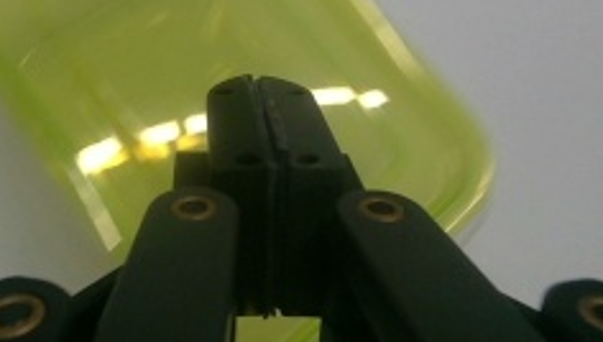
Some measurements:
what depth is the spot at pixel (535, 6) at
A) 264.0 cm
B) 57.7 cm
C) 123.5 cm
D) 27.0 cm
D
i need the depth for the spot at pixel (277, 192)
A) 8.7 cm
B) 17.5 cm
A
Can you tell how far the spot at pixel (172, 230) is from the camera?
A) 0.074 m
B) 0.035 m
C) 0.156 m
A
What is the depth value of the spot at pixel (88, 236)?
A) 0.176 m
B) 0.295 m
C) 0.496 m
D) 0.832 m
A
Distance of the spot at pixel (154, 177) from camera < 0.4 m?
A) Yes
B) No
A
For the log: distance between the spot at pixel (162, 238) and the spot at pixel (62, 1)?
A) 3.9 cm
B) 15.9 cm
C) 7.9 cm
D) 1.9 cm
B
